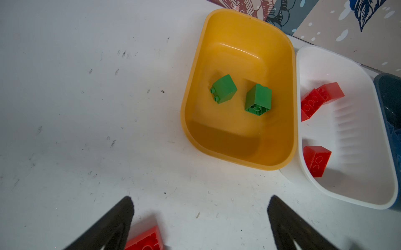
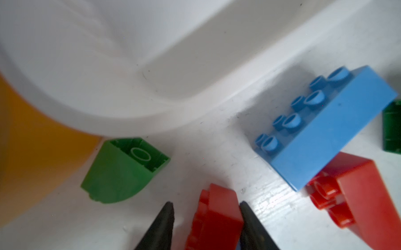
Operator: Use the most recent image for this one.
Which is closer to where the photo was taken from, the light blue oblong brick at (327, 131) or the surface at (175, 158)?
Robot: The light blue oblong brick at (327, 131).
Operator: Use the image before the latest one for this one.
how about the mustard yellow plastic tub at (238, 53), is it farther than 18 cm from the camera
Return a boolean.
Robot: True
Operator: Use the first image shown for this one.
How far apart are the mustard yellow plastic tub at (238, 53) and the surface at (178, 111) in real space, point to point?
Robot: 17.9 cm.
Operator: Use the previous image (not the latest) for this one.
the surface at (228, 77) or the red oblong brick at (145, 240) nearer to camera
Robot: The red oblong brick at (145, 240).
